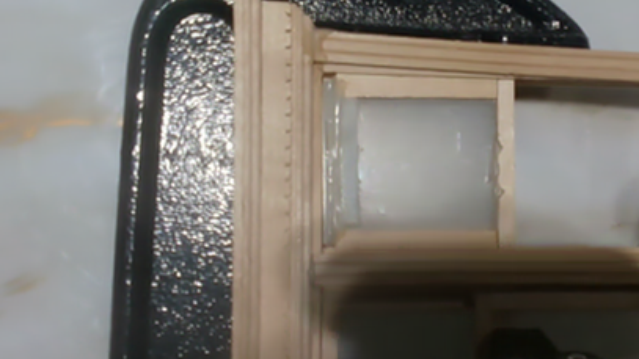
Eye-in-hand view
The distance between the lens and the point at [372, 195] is 0.211 m.
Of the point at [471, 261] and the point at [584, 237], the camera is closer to the point at [471, 261].
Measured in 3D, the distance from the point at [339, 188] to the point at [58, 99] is 0.090 m.
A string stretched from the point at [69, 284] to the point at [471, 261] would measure 0.120 m.
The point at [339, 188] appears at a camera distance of 0.210 m.
